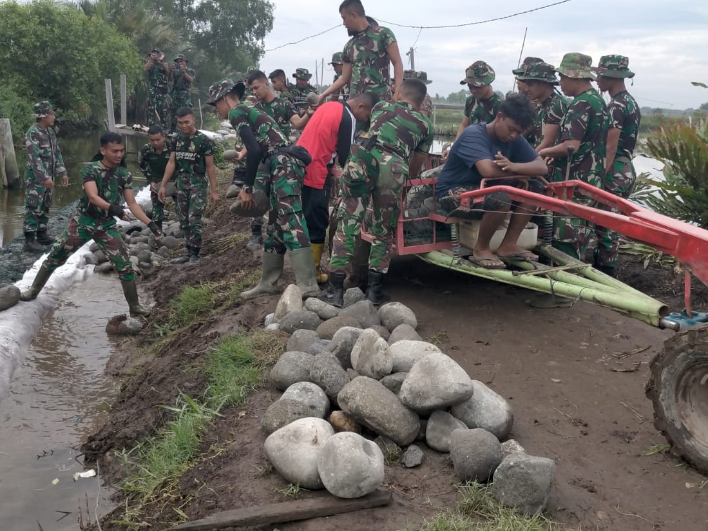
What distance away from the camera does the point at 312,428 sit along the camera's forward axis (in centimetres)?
351

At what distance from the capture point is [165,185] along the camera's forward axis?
952 centimetres

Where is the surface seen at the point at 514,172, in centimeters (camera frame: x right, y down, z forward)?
(125, -72, 537)

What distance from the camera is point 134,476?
13.4ft

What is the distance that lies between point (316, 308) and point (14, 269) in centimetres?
488

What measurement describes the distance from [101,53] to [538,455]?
29.6 meters

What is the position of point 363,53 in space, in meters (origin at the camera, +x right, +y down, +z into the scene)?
(0.10, -2.25, 7.39)

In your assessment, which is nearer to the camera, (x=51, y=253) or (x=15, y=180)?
(x=51, y=253)

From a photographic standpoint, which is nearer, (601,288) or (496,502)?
(496,502)

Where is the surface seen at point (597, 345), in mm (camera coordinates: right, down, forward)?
(1847, 608, 5233)

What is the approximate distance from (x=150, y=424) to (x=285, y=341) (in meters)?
1.08

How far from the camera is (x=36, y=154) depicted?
10.00 m

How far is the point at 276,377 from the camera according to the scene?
172 inches

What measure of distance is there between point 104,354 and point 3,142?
11.1m

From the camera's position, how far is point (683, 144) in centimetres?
708

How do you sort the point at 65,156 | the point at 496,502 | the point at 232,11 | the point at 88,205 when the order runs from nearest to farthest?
1. the point at 496,502
2. the point at 88,205
3. the point at 65,156
4. the point at 232,11

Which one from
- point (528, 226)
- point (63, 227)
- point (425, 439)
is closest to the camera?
point (425, 439)

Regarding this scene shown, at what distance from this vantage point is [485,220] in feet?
17.8

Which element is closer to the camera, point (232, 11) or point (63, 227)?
point (63, 227)

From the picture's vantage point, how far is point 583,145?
635cm

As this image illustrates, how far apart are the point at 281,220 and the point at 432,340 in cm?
182

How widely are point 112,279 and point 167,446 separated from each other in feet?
17.2

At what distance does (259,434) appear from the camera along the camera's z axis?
12.8 feet
